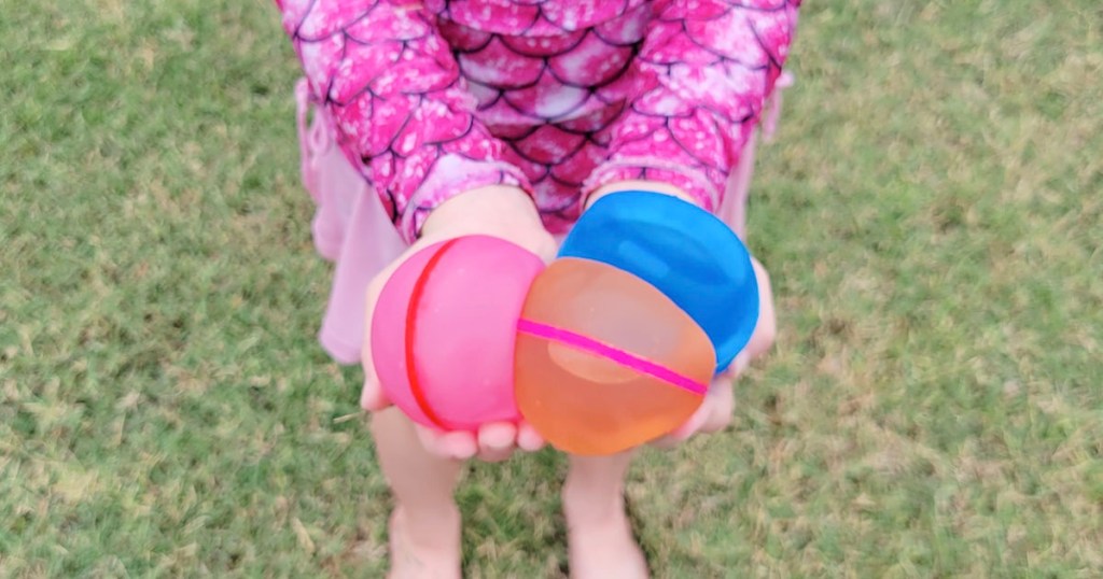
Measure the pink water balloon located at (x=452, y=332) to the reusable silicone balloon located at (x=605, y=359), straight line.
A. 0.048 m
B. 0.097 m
A
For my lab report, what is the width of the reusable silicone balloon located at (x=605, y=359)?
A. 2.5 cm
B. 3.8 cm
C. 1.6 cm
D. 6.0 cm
D
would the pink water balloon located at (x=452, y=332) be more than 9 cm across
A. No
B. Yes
A
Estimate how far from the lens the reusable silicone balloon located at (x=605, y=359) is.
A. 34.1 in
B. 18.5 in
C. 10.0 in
B
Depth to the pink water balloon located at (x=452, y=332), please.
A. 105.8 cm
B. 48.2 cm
B
